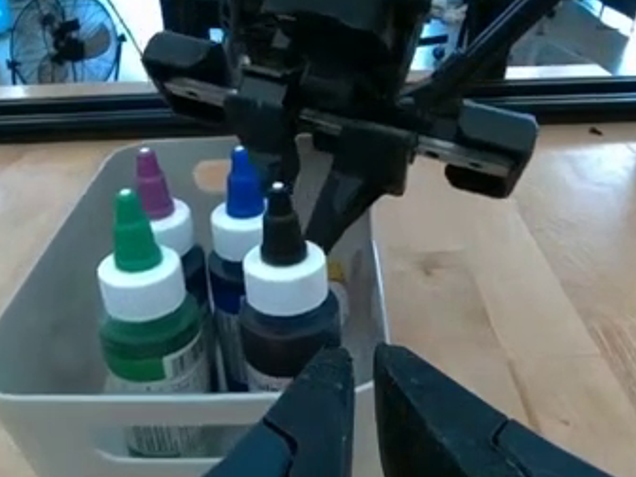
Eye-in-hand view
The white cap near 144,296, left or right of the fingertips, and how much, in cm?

Left by 5.9 centimetres

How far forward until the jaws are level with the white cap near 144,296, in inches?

3.2 inches

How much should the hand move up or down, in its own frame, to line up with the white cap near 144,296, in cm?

Down by 2.4 centimetres

